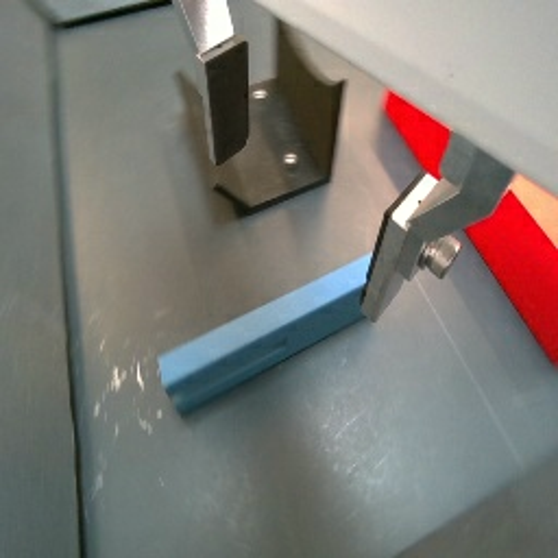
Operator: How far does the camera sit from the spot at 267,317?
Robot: 0.203 metres
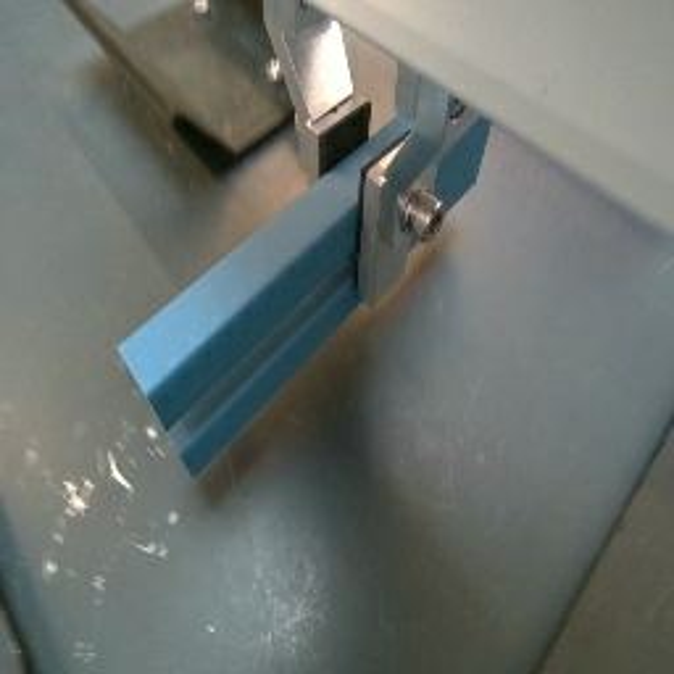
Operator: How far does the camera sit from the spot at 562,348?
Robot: 0.176 metres
